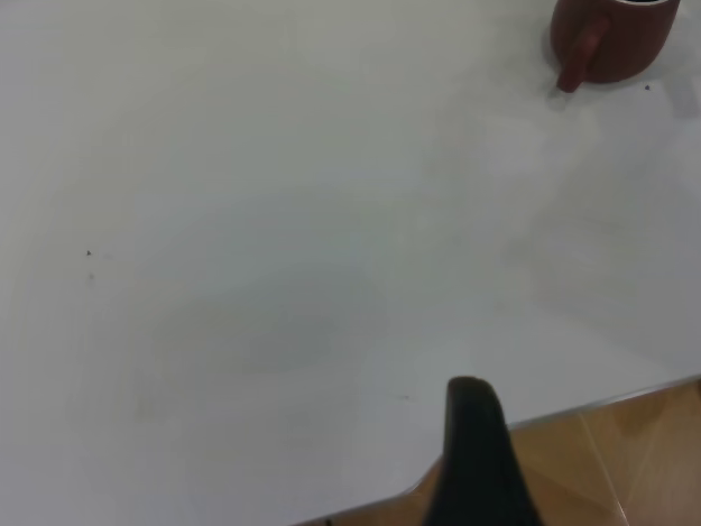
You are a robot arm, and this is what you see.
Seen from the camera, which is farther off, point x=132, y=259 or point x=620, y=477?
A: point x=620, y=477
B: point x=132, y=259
A
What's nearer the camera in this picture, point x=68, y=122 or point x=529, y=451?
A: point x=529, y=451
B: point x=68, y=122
B
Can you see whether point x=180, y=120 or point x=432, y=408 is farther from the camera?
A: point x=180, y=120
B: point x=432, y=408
A
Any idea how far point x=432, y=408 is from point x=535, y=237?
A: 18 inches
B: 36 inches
A
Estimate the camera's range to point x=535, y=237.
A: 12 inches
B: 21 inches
B
